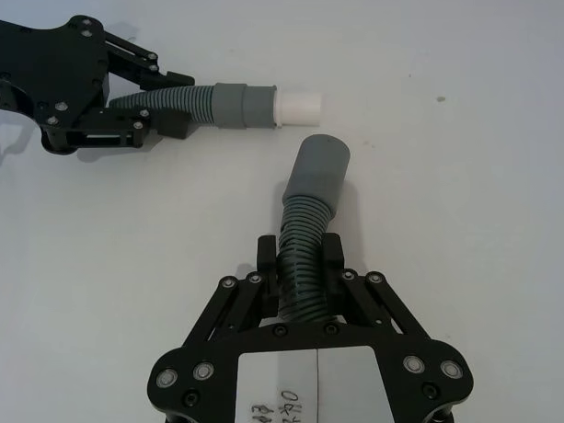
Q1. is the spot at 139,171 more distant from the lens than the spot at 149,334
A1. yes

Q2. Tell me: the white spigot at 297,108 or the spot at 551,383, which is nearer the camera?
A2. the spot at 551,383

Q3. What's the depth of the spot at 176,170 in this frame in inches?
A3. 8.0 inches

Q4. The spot at 549,200 is how far from the camera in inches?
A4. 6.5 inches

Q5. Looking at this photo, what's the depth of the spot at 28,268 in inches?
A5. 7.3 inches

Q6. Any idea how far the spot at 549,200 is from the spot at 139,171 in inches?
A6. 8.3 inches

Q7. How far is the spot at 448,178 from where the picture was taken in inches?
A7. 7.0 inches

